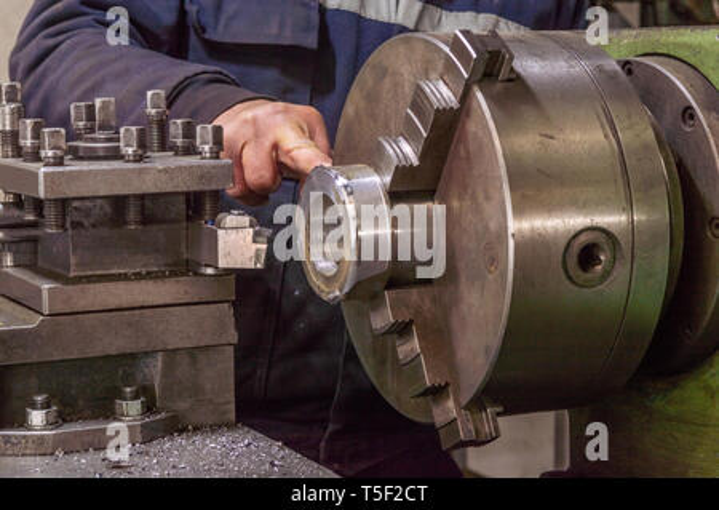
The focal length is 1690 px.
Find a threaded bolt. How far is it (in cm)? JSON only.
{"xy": [157, 120], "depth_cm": 130.5}
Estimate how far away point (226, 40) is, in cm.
168.5
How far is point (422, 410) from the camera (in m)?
1.224
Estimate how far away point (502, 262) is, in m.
1.095
